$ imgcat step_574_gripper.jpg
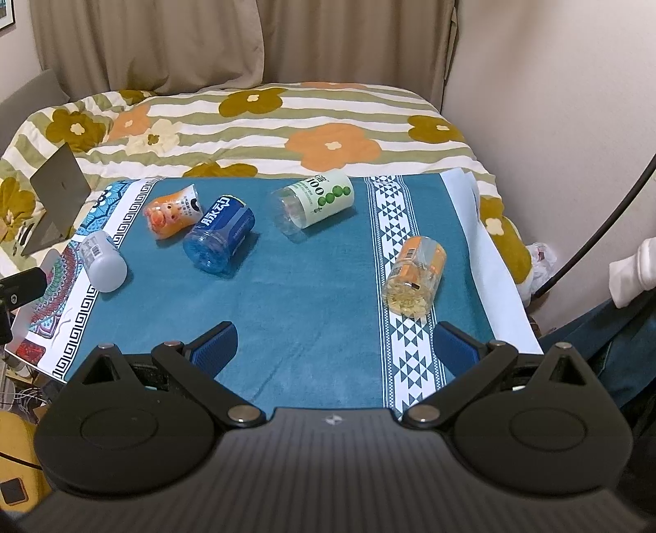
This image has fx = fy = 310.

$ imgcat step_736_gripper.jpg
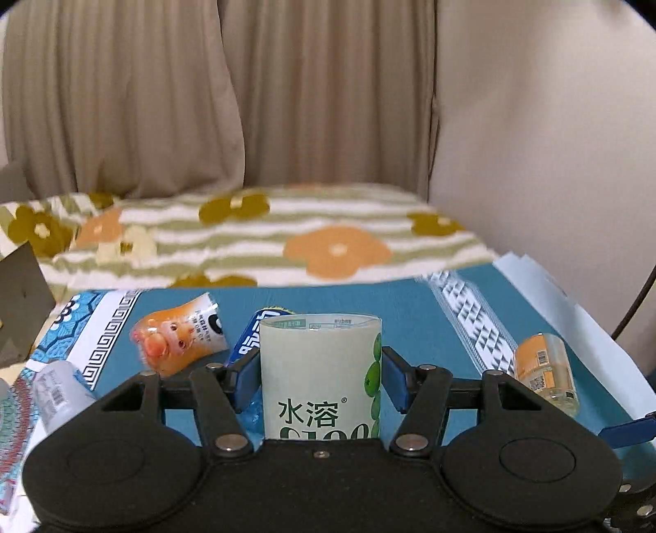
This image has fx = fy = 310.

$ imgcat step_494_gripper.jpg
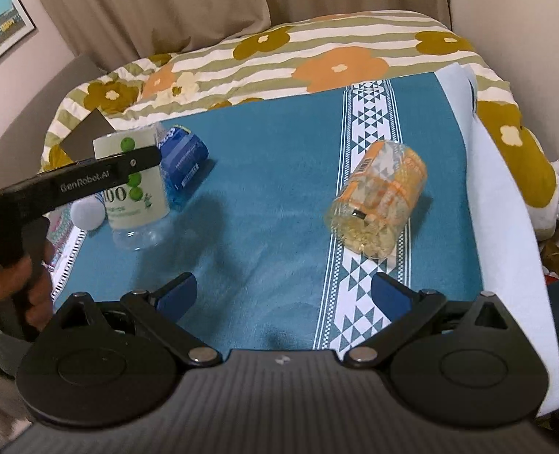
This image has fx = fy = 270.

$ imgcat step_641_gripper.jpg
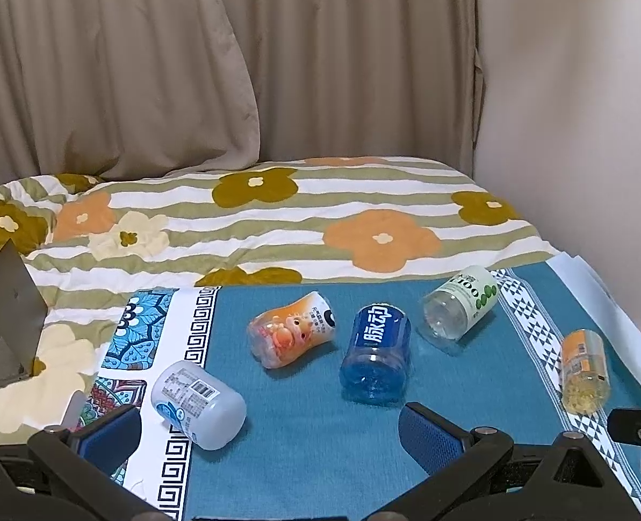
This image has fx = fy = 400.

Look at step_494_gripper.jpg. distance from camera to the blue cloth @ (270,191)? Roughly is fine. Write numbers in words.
Eleven inches.
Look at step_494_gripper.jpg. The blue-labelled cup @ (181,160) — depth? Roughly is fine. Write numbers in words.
Twelve inches.
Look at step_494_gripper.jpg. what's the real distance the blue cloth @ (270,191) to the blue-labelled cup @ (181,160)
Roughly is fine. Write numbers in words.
Five inches.
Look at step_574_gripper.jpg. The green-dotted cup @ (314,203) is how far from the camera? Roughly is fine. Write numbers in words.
Sixteen inches.
